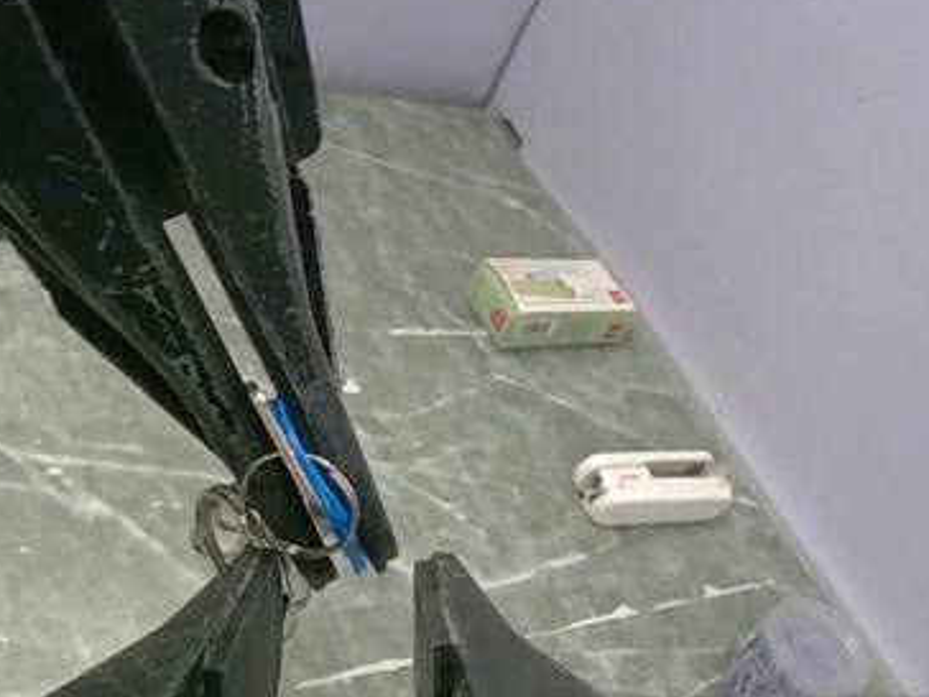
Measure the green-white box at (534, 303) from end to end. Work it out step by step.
Physical size ≈ 11.8 cm
Endpoints: (470, 303), (631, 303)
Size in pixels = 631 − 470 = 161 px
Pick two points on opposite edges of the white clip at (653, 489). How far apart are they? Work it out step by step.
Physical size ≈ 4.3 cm
Endpoints: (651, 453), (655, 522)
Size in pixels = √((655 − 651)² + (522 − 453)²) = 69 px
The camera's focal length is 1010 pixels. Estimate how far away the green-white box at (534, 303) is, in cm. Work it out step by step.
Distance = focal length × physical size / size in pixels = 1010 × 11.8 / 161 = 74.0 cm
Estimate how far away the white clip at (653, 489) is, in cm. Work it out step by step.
Distance = focal length × physical size / size in pixels = 1010 × 4.3 / 69 = 62.9 cm
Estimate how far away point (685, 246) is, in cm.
76.3
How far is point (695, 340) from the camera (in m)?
0.76
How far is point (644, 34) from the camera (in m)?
0.78
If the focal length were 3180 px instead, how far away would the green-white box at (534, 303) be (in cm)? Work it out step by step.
Distance = focal length × physical size / size in pixels = 3180 × 11.8 / 161 = 233.1 cm
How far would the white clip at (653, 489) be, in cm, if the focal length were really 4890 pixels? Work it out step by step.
Distance = focal length × physical size / size in pixels = 4890 × 4.3 / 69 = 304.7 cm
